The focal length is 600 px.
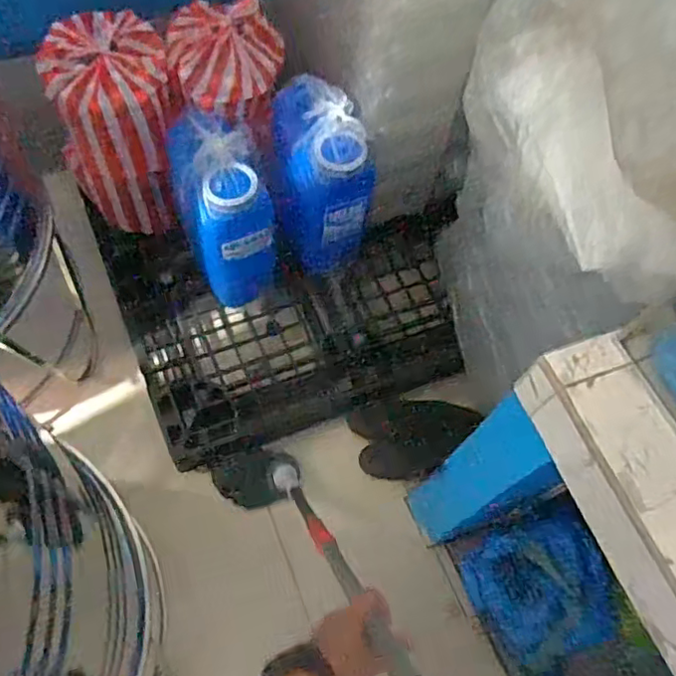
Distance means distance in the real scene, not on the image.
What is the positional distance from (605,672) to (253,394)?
111.5 centimetres

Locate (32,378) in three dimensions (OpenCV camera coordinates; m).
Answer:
(-0.782, 0.105, 1.471)

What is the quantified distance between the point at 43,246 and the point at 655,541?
4.191 feet

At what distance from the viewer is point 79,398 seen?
1592 mm

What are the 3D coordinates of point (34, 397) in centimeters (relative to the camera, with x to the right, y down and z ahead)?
(-78.4, 15.5, 148.0)

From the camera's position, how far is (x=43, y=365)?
59.01 inches

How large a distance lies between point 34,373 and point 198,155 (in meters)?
0.681

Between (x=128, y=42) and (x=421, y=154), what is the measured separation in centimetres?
76.3

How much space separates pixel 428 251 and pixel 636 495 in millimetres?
1024

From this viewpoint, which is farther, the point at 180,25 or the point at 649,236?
the point at 180,25

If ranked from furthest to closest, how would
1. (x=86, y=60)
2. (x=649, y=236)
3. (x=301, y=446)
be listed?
1. (x=301, y=446)
2. (x=86, y=60)
3. (x=649, y=236)

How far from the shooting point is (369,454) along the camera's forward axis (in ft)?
5.848

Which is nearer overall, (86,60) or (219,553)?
(86,60)

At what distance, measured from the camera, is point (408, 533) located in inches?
68.85

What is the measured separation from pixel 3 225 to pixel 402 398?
1121mm

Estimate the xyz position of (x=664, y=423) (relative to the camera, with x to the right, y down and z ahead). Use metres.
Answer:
(0.438, 0.122, 0.848)

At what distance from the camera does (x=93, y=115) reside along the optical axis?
146.7 cm

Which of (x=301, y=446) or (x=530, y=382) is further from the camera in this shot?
(x=301, y=446)

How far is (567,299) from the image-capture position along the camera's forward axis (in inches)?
42.75

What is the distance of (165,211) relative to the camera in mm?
1675

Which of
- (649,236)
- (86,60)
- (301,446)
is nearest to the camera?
(649,236)

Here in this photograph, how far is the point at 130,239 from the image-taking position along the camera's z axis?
1681 mm

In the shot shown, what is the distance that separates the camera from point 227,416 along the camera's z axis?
1622mm
